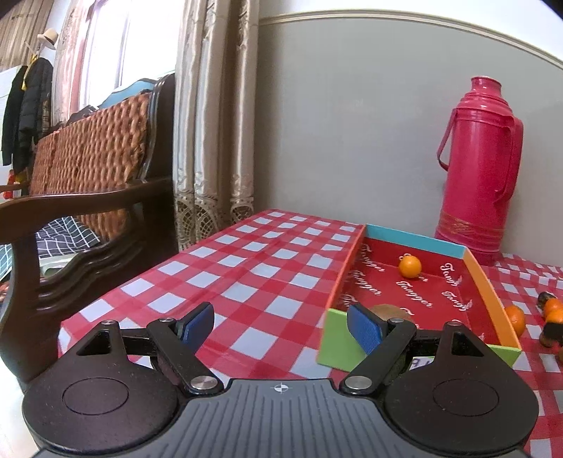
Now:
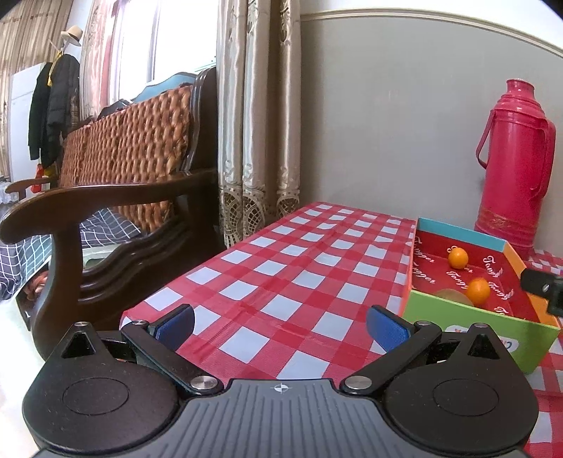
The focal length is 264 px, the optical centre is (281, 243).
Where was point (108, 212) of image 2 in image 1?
[71, 221]
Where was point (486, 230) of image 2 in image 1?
[447, 236]
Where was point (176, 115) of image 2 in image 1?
[134, 123]
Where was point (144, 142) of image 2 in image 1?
[105, 150]
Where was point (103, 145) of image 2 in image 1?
[70, 152]
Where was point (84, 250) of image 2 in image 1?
[44, 259]
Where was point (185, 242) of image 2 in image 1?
[141, 251]
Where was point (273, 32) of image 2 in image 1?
[231, 37]
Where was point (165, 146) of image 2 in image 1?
[123, 154]
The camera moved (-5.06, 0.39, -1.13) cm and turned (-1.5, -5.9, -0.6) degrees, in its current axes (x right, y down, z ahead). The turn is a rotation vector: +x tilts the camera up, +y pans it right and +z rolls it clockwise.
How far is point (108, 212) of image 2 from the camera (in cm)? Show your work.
In image 1: (71, 221)
Lens distortion: too large to triangulate
Depth by eye ≈ 84.5 cm
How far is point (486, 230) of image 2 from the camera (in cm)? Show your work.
In image 1: (447, 236)
Lens distortion: too large to triangulate
Depth by eye ≈ 40.4 cm
